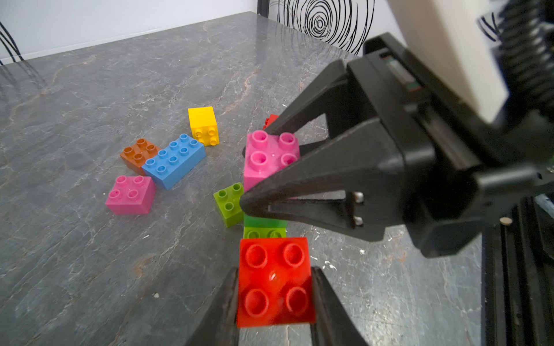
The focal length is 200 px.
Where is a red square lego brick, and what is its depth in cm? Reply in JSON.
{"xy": [274, 265], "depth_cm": 8.6}
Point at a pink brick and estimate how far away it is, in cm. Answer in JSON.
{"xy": [133, 191], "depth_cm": 19.0}
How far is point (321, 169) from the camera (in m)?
0.080
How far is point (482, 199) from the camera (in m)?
0.057
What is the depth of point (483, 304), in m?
0.190
